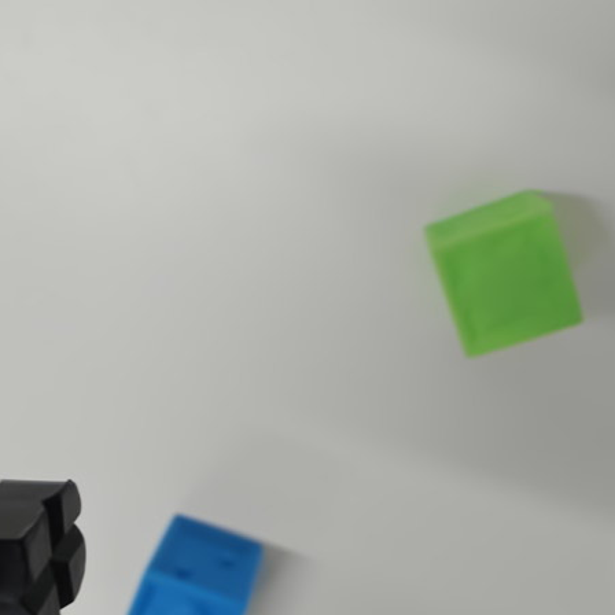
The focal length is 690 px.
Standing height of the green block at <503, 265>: 0.05m
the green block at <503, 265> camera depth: 0.30m
